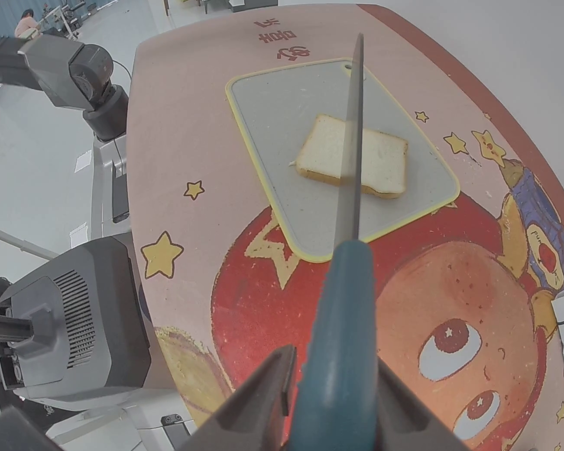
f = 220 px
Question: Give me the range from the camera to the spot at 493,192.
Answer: 7.9 in

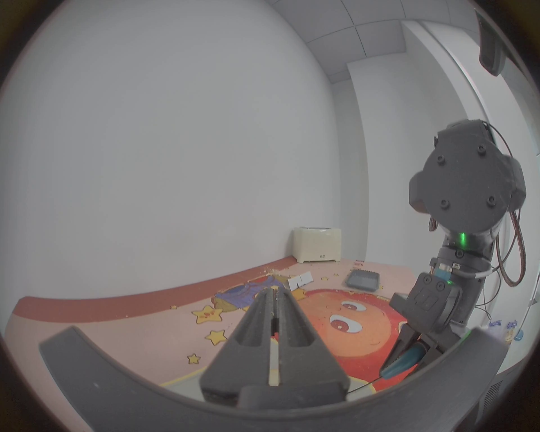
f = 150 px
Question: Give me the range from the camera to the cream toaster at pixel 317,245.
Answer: 26.0 in

